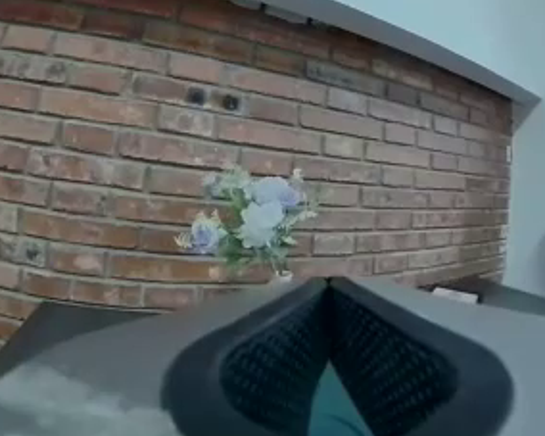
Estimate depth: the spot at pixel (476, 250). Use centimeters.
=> 85.0cm.
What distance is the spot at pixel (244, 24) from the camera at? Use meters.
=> 0.518m.
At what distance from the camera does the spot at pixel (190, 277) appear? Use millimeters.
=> 600mm.
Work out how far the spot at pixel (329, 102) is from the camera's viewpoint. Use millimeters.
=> 609mm.
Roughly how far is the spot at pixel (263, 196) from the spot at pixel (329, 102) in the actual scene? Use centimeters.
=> 31.2cm.
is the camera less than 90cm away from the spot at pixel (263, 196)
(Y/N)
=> Y.
